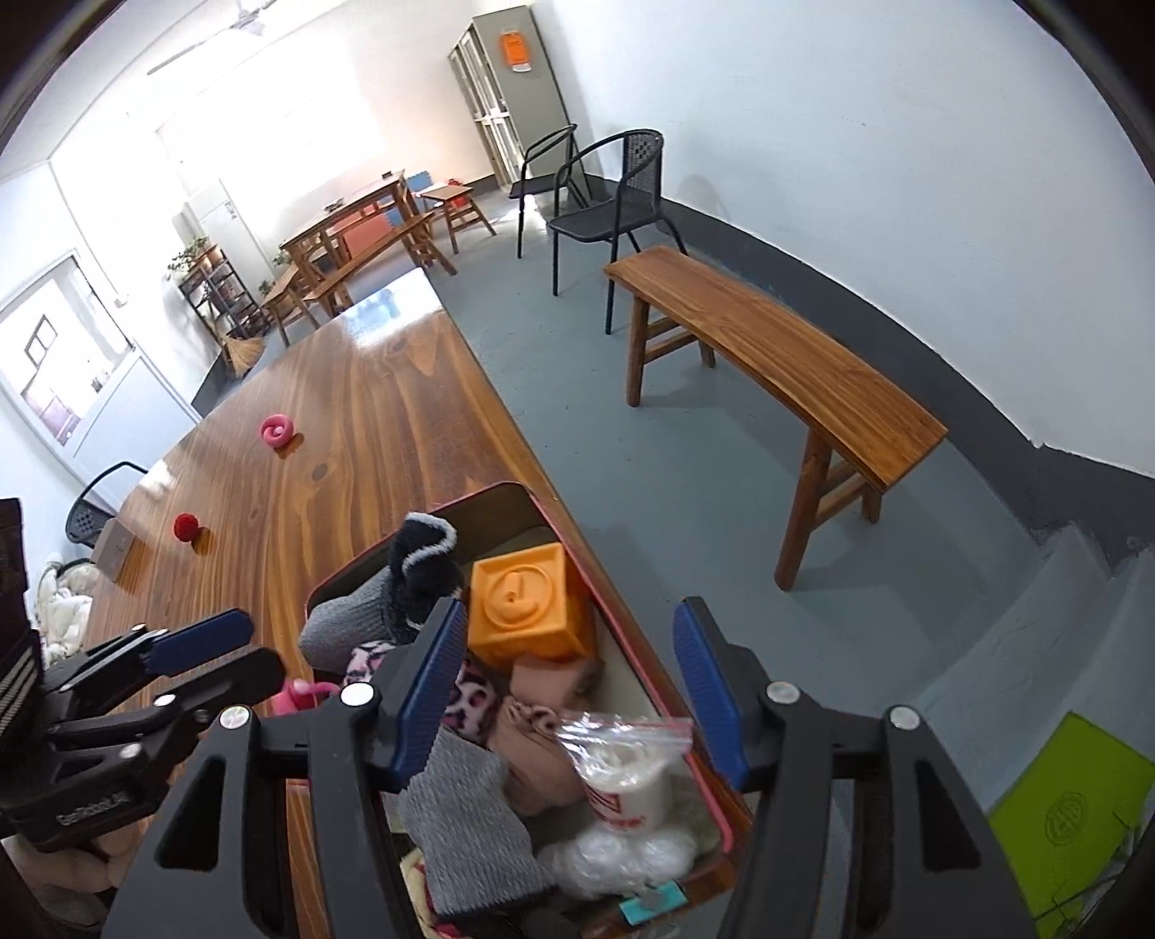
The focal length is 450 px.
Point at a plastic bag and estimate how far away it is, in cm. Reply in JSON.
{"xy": [623, 758], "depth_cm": 16.1}
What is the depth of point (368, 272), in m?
3.312
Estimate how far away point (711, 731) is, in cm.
7.8
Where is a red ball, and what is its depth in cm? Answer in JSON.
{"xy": [186, 526], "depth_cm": 44.4}
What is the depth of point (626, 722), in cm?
17.0
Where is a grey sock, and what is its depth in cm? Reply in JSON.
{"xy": [478, 852], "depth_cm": 12.5}
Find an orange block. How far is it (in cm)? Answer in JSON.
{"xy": [527, 598], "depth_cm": 22.3}
